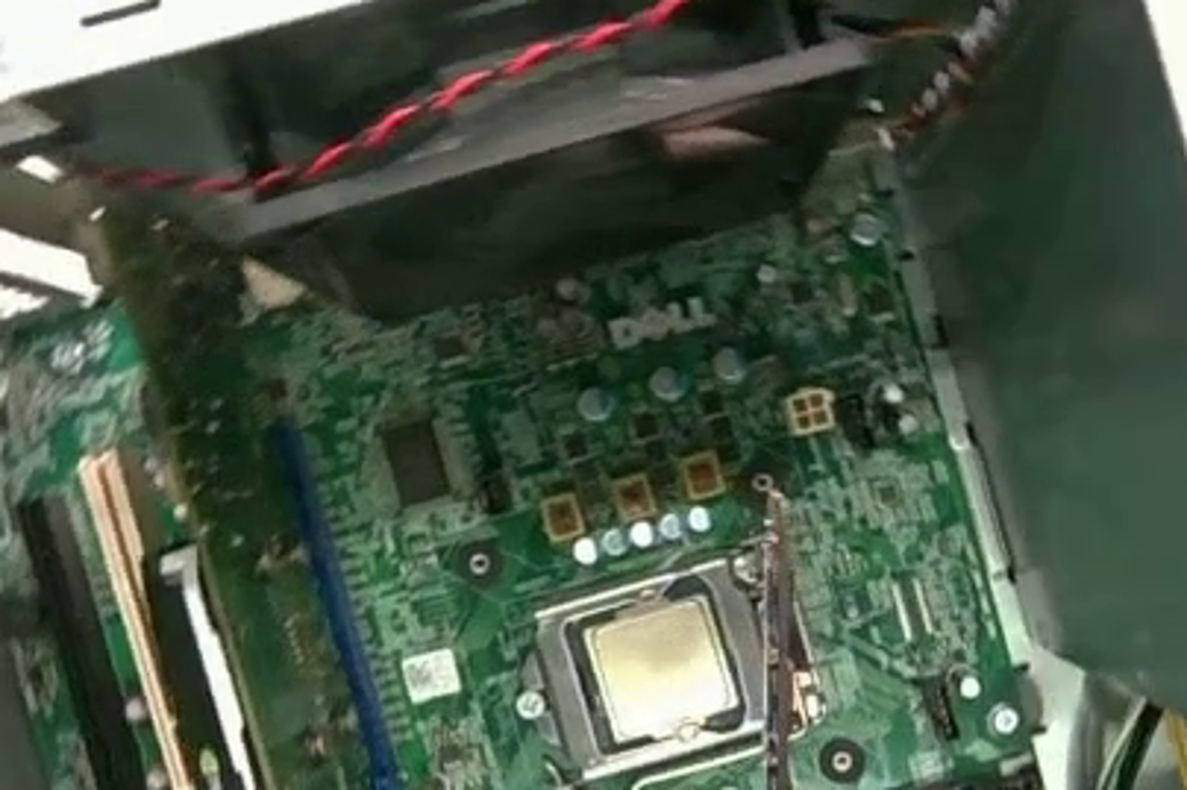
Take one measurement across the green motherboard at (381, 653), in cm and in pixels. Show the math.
True size ≈ 24.7 cm
Endpoints: (31, 707), (992, 560)
Size in pixels = √((992 − 31)² + (707 − 560)²) = 972 px
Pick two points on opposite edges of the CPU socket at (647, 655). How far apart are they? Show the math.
True size ≈ 4.7 cm
Endpoints: (628, 581), (675, 761)
Size in pixels = √((675 − 628)² + (761 − 581)²) = 186 px
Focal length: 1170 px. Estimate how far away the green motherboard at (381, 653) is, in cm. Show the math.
Distance = focal length × true size / size in pixels = 1170 × 24.7 / 972 = 29.7 cm
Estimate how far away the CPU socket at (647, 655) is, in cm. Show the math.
Distance = focal length × true size / size in pixels = 1170 × 4.7 / 186 = 29.6 cm
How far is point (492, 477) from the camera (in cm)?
29.3
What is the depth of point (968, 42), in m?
0.226
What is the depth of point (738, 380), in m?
0.298
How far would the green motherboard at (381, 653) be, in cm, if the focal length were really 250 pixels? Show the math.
Distance = focal length × true size / size in pixels = 250 × 24.7 / 972 = 6.4 cm
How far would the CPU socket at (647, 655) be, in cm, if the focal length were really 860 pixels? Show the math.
Distance = focal length × true size / size in pixels = 860 × 4.7 / 186 = 21.7 cm
